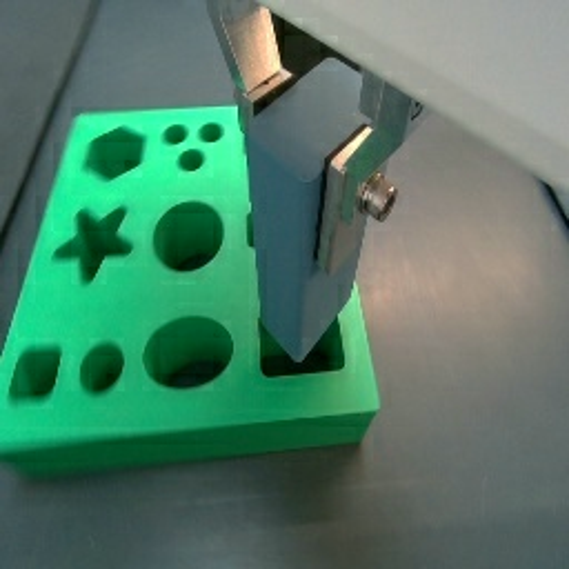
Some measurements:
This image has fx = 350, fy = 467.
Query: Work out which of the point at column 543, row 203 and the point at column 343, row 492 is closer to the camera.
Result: The point at column 343, row 492
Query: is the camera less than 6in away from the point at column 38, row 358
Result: No
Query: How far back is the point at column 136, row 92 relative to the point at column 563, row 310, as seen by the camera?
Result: 4.8in
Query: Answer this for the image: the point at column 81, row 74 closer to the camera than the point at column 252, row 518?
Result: No
